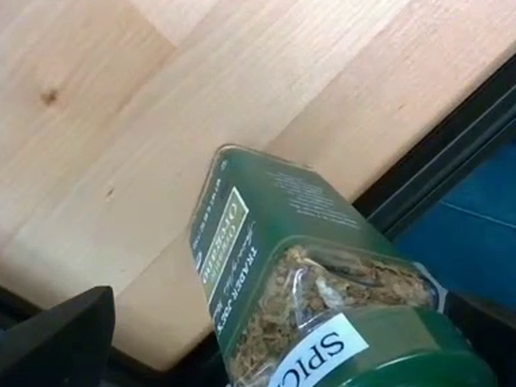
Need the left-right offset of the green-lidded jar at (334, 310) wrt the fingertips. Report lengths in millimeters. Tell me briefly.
Roughly 10 mm right.
